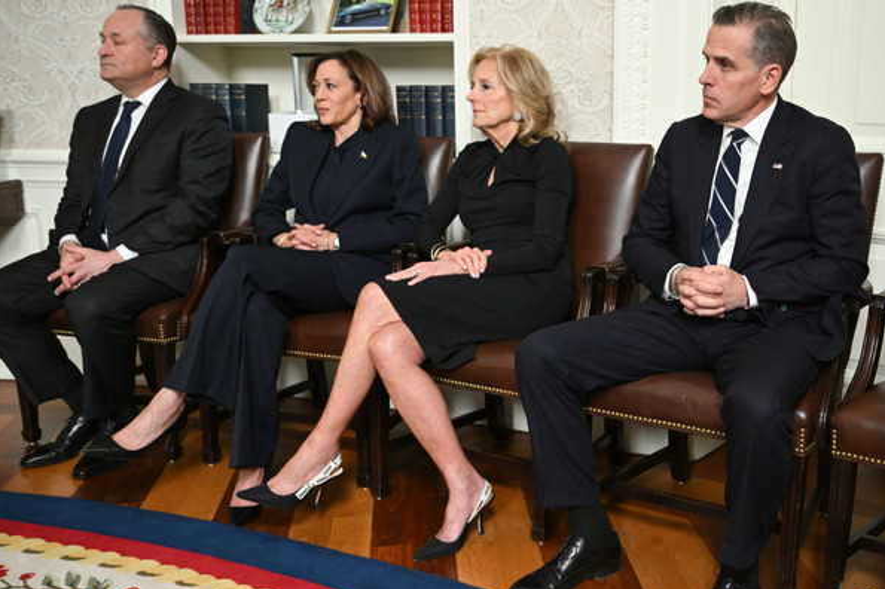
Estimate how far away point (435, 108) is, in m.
3.549
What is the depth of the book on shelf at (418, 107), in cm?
356.2
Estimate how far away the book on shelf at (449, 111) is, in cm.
355.1
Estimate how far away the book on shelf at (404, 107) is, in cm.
359.2
